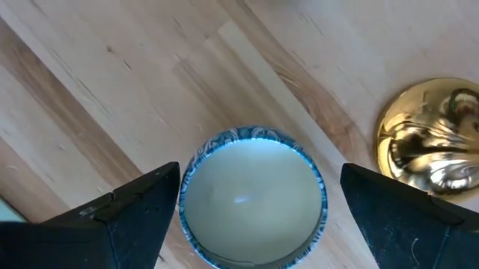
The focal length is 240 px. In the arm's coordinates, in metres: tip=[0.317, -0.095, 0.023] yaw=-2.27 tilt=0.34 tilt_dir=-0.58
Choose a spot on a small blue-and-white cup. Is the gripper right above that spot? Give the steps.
Small blue-and-white cup: pixel (254, 196)
Spot straight below the gripper: (263, 179)
Error right in the image ≈ -0.005 m
Error up in the image ≈ -0.007 m
Image right, in the arm's axes = (cos(yaw), sin(yaw)) = (cos(-2.27), sin(-2.27)) = (-0.644, -0.765)
Image up, in the arm's axes = (-sin(yaw), cos(yaw)) = (0.765, -0.644)
Move = error right × image right + error up × image up = -0.005 × (-0.644, -0.765) + (-0.007) × (0.765, -0.644) = (-0.002, 0.008) m
New position = tip + move = (0.317, -0.095) + (-0.002, 0.008) = (0.315, -0.087) m
Length of the move = √((-0.002)² + 0.008²) = 0.008 m
Lined up (within 0.02 m)? 0.008 < 0.02, so yes
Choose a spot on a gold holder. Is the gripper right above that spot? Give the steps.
Gold holder: pixel (430, 138)
Spot straight below the gripper: (263, 179)
Error right in the image ≈ 0.080 m
Error up in the image ≈ 0.018 m
Image right, in the arm's axes = (cos(yaw), sin(yaw)) = (cos(-2.27), sin(-2.27)) = (-0.644, -0.765)
Image up, in the arm's axes = (-sin(yaw), cos(yaw)) = (0.765, -0.644)
Move = error right × image right + error up × image up = 0.080 × (-0.644, -0.765) + 0.018 × (0.765, -0.644) = (-0.038, -0.073) m
New position = tip + move = (0.317, -0.095) + (-0.038, -0.073) = (0.279, -0.168) m
Length of the move = √((-0.038)² + (-0.073)²) = 0.082 m
Lined up (within 0.02 m)? 0.082 ≥ 0.02, so no
